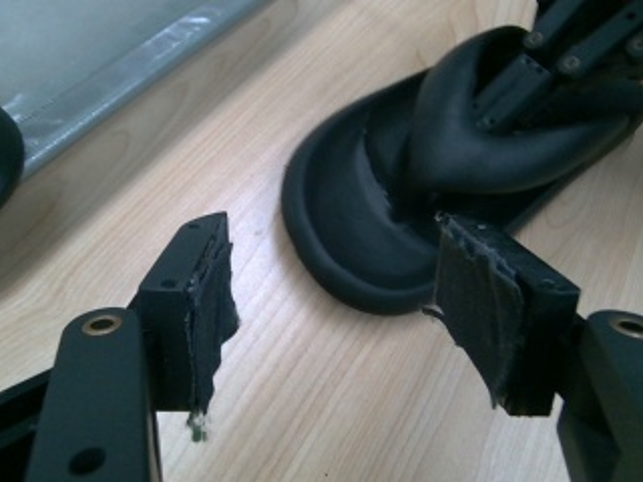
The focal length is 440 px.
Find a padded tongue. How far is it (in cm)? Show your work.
Pixel: (398, 163)
Edge pixels: (396, 82), (515, 224)
Apparent span = √((515 - 396)² + (224 - 82)²) = 185 px
Real span ≈ 10.5 cm
Depth = focal length × real span / apparent span = 440 × 10.5 / 185 = 25.0 cm
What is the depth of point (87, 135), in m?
0.234
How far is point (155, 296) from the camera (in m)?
0.072
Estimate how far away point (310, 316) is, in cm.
20.4
